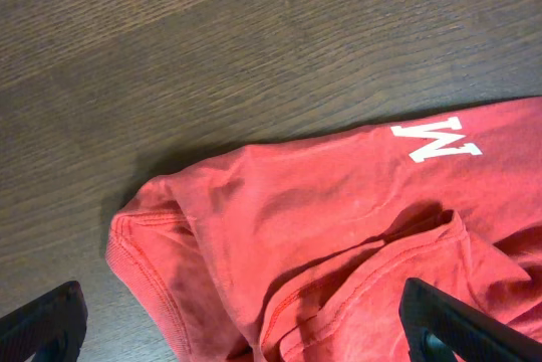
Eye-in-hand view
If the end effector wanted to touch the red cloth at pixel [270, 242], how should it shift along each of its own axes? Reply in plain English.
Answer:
Measured from the fingertips in the end effector's frame, the red cloth at pixel [270, 242] lies 0.6 inches to the right, 2.1 inches down and 3.8 inches forward.
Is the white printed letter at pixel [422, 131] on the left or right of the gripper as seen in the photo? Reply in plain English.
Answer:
To center on the white printed letter at pixel [422, 131], the arm must translate right.
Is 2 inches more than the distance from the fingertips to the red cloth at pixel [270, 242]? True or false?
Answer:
false
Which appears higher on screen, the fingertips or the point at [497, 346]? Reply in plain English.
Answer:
In the shot, the fingertips appear higher than the point at [497, 346].
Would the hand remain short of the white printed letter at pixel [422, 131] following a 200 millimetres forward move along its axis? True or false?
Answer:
false
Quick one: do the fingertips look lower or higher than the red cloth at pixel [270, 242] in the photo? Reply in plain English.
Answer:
In the photo, the fingertips appear lower than the red cloth at pixel [270, 242].
